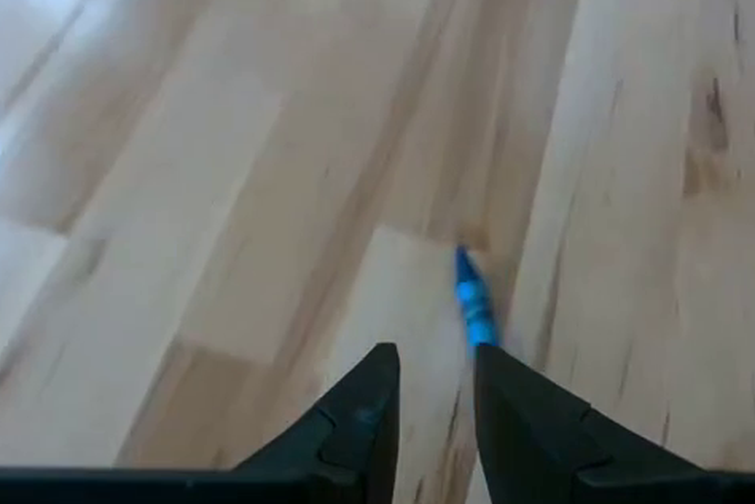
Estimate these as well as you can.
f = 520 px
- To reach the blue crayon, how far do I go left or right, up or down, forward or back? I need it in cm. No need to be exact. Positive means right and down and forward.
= (+1, +0, +4)
